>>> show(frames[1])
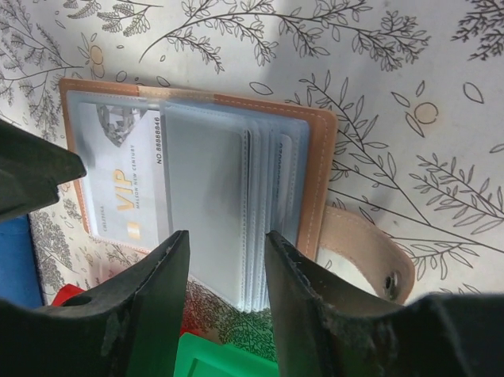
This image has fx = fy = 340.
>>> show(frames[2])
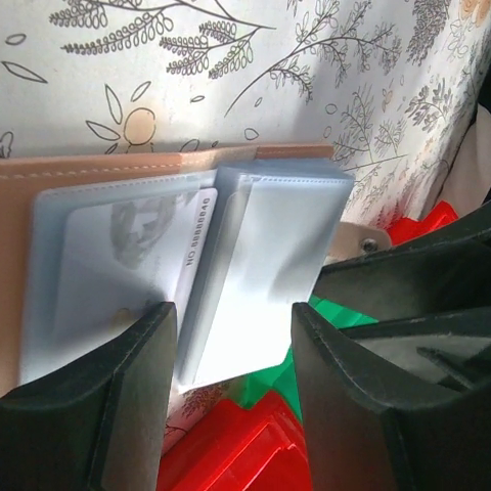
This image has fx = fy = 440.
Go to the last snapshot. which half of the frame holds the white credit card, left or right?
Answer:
Left
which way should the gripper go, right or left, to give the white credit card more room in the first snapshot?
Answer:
Right
